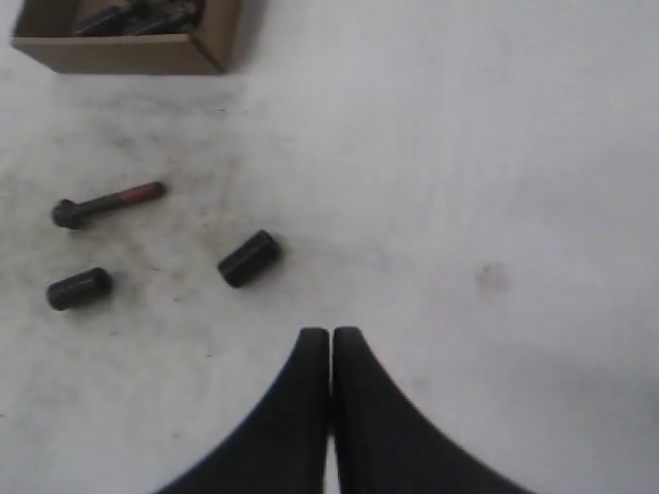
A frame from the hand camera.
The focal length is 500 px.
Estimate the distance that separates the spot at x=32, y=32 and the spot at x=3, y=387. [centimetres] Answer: Around 25.1 centimetres.
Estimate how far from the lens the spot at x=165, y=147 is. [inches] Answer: I'd estimate 13.5 inches.
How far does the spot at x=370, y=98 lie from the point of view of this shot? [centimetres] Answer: The depth is 31.0 centimetres.
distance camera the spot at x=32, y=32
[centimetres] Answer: It's about 37.5 centimetres away.
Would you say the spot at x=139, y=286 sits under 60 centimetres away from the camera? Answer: yes
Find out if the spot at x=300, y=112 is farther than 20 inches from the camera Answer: no
